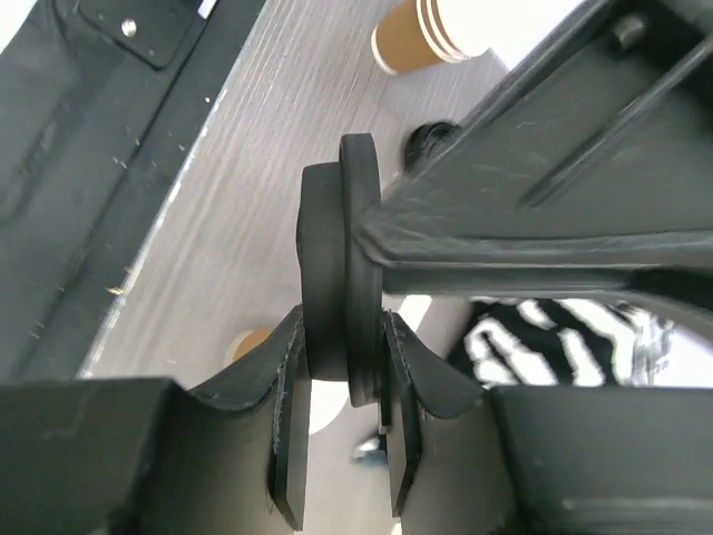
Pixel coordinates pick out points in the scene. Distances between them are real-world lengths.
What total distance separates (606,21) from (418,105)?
1.571 feet

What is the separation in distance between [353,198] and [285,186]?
34.7cm

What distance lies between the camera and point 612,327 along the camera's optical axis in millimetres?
533

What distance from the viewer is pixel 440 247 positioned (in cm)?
9.7

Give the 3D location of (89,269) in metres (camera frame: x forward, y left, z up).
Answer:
(0.344, 0.214, -0.002)

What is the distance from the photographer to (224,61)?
0.405 m

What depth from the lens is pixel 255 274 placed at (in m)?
0.424

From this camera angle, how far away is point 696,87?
9.5 centimetres

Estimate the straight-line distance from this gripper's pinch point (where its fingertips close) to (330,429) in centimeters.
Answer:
36.9

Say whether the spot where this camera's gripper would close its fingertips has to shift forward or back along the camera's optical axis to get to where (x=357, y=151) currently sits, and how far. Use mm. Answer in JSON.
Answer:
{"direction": "back", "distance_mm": 29}

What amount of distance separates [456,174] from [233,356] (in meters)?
0.356

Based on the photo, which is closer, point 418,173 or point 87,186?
point 418,173

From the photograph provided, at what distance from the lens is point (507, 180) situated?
98 millimetres

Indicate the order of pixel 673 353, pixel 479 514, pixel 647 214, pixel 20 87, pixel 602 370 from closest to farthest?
pixel 479 514
pixel 647 214
pixel 20 87
pixel 602 370
pixel 673 353

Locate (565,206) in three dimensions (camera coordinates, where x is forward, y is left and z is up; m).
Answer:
(0.095, -0.045, 0.013)

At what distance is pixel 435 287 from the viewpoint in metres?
0.120

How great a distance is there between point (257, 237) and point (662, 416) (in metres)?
0.412

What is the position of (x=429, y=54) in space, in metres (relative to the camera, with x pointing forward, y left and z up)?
(0.455, -0.075, 0.224)

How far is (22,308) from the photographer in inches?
12.33

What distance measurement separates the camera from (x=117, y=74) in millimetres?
346

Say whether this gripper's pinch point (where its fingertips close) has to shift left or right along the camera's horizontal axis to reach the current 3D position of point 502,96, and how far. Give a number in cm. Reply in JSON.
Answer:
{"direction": "right", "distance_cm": 3.6}

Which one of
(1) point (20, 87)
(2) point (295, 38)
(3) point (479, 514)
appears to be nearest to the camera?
(3) point (479, 514)

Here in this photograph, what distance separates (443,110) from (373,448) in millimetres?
435

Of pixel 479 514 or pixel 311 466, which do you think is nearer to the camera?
pixel 479 514

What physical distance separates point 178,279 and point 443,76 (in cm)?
43.0

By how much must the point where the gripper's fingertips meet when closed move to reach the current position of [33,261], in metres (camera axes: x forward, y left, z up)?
(0.167, 0.235, 0.022)

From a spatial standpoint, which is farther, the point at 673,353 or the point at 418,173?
the point at 673,353
